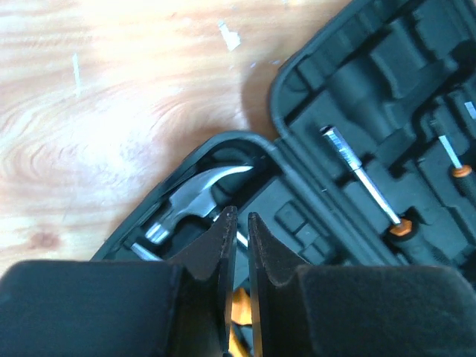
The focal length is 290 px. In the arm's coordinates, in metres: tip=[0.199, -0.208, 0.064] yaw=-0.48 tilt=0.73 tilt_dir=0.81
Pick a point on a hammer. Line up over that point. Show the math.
Hammer: at (192, 200)
Going straight down, the gripper lands at: (226, 198)
Error right in the picture ≈ -0.023 m
Error up in the picture ≈ 0.001 m
Picture right, in the arm's axes = (cos(yaw), sin(yaw)) = (cos(-0.48), sin(-0.48)) = (0.887, -0.462)
Picture up, in the arm's axes = (-sin(yaw), cos(yaw)) = (0.462, 0.887)
Move = error right · picture right + error up · picture up = -0.023 · (0.887, -0.462) + 0.001 · (0.462, 0.887) = (-0.020, 0.012) m
New position = tip + move = (0.199, -0.208) + (-0.020, 0.012) = (0.179, -0.196) m
Distance to move = √((-0.020)² + 0.012²) = 0.023 m
Lined up before the move (within 0.02 m)? 0.023 ≥ 0.02, so no
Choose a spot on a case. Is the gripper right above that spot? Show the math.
Case: at (387, 70)
Going straight down, the gripper lands at: (226, 198)
Error right in the picture ≈ 0.101 m
Error up in the picture ≈ 0.084 m
Picture right, in the arm's axes = (cos(yaw), sin(yaw)) = (cos(-0.48), sin(-0.48)) = (0.887, -0.462)
Picture up, in the arm's axes = (-sin(yaw), cos(yaw)) = (0.462, 0.887)
Move = error right · picture right + error up · picture up = 0.101 · (0.887, -0.462) + 0.084 · (0.462, 0.887) = (0.128, 0.028) m
New position = tip + move = (0.199, -0.208) + (0.128, 0.028) = (0.327, -0.180) m
Distance to move = √(0.128² + 0.028²) = 0.131 m
Lined up (within 0.02 m)? 0.131 ≥ 0.02, so no
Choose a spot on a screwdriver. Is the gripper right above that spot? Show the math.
Screwdriver: at (407, 237)
Going straight down, the gripper lands at: (226, 198)
Error right in the picture ≈ 0.131 m
Error up in the picture ≈ -0.030 m
Picture right, in the arm's axes = (cos(yaw), sin(yaw)) = (cos(-0.48), sin(-0.48)) = (0.887, -0.462)
Picture up, in the arm's axes = (-sin(yaw), cos(yaw)) = (0.462, 0.887)
Move = error right · picture right + error up · picture up = 0.131 · (0.887, -0.462) + (-0.030) · (0.462, 0.887) = (0.102, -0.087) m
New position = tip + move = (0.199, -0.208) + (0.102, -0.087) = (0.301, -0.295) m
Distance to move = √(0.102² + (-0.087)²) = 0.134 m
Lined up (within 0.02 m)? 0.134 ≥ 0.02, so no
